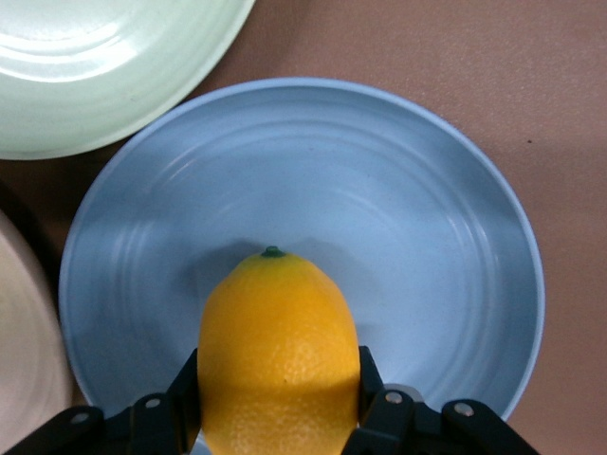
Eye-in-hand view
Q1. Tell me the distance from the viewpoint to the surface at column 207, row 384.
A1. The surface at column 207, row 384 sits 4.8 in from the camera.

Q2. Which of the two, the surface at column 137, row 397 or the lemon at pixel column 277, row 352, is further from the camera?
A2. Looking at the surface at column 137, row 397 and the lemon at pixel column 277, row 352, the one further back is the surface at column 137, row 397.

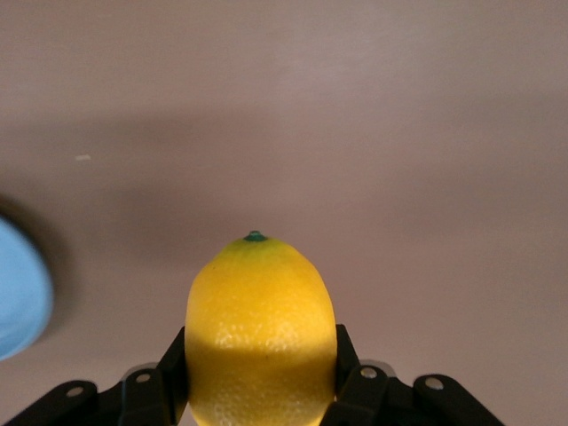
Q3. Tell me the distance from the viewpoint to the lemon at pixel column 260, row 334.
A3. The lemon at pixel column 260, row 334 sits 4.5 in from the camera.

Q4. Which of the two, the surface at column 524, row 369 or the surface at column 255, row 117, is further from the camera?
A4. Looking at the surface at column 524, row 369 and the surface at column 255, row 117, the one further back is the surface at column 524, row 369.

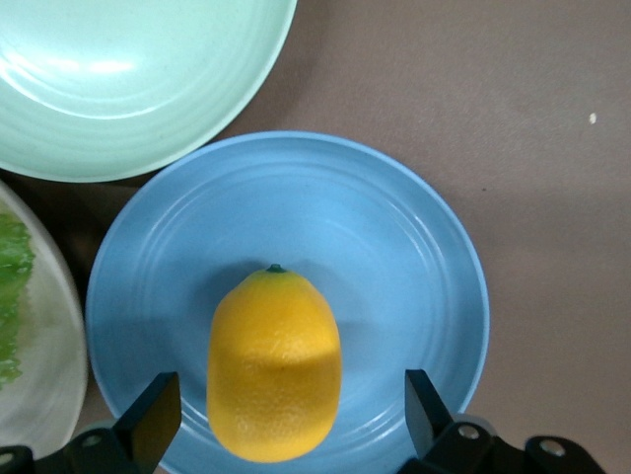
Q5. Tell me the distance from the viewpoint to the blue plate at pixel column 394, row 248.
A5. The blue plate at pixel column 394, row 248 sits 7.6 in from the camera.

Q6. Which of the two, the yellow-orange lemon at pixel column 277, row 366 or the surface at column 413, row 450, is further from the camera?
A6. Looking at the yellow-orange lemon at pixel column 277, row 366 and the surface at column 413, row 450, the one further back is the surface at column 413, row 450.

